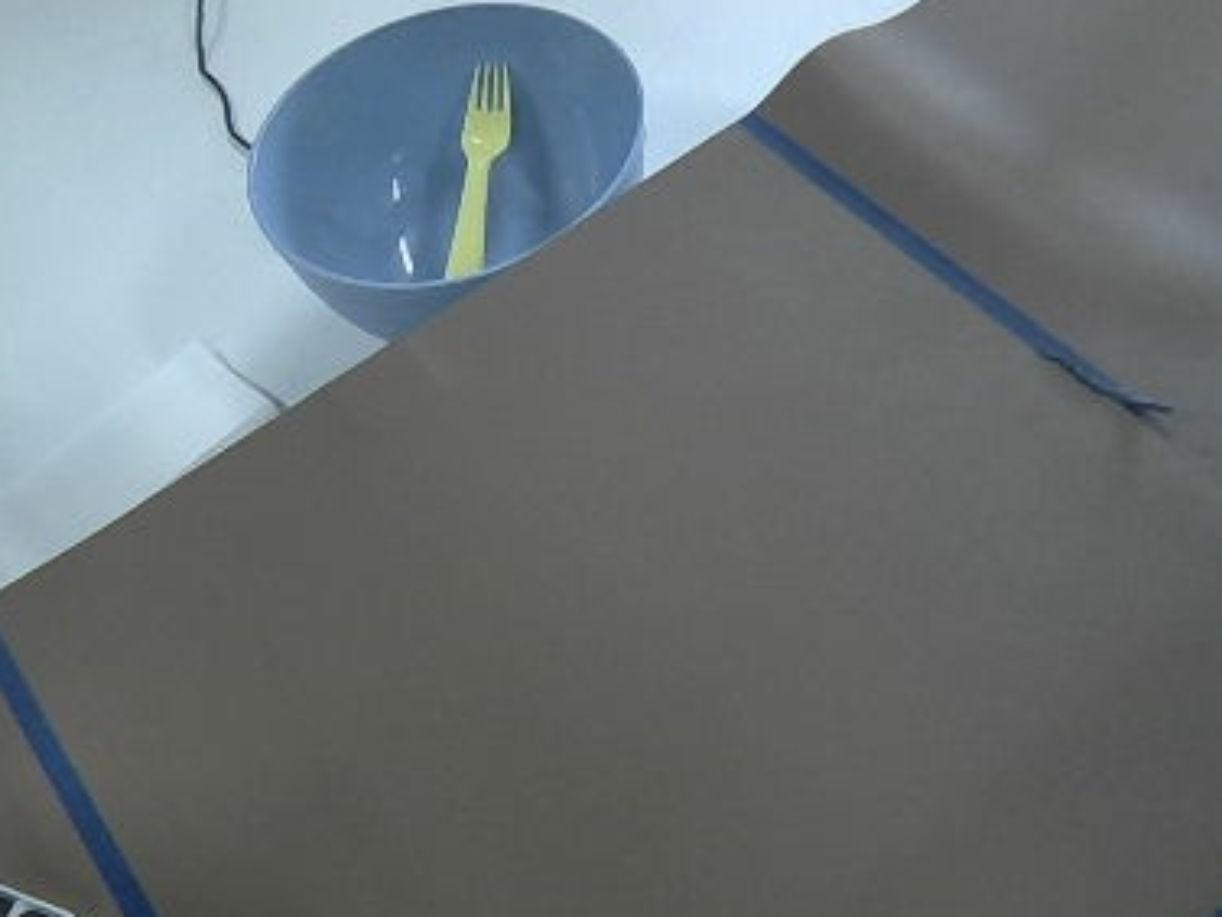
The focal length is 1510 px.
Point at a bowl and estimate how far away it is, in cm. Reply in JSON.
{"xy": [359, 151], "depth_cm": 77.7}
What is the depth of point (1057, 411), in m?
0.582
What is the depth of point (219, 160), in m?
0.892
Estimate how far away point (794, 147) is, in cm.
67.5
